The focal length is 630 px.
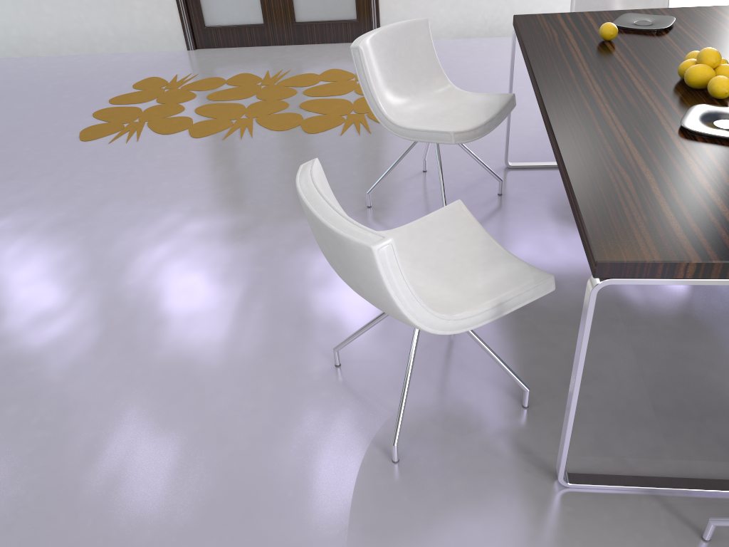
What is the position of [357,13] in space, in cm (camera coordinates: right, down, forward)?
(-6, -222, 540)

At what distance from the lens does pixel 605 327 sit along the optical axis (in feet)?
7.63

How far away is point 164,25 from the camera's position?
561cm

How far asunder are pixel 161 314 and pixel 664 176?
6.26 ft

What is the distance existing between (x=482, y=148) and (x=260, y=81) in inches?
81.4

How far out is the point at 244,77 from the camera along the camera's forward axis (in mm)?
4973

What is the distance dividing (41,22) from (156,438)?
5132mm

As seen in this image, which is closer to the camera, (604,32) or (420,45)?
(604,32)

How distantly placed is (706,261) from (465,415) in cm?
95

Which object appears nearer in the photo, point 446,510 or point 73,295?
point 446,510

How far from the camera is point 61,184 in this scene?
3.64 meters

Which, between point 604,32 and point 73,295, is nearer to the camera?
point 604,32

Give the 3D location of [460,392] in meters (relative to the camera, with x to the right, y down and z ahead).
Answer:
(0.32, 0.40, 2.12)

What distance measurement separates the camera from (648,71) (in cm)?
225

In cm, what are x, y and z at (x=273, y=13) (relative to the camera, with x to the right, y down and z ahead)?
(-79, -226, 547)

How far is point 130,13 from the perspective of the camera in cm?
558

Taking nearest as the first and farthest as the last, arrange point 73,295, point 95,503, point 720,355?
point 95,503 < point 720,355 < point 73,295

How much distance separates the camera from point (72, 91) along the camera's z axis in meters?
4.99

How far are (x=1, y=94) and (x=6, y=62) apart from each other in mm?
995

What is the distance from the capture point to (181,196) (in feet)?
11.2

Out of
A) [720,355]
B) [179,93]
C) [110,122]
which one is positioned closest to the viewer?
[720,355]

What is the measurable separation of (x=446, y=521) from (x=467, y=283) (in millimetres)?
665

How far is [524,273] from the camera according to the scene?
1797 mm
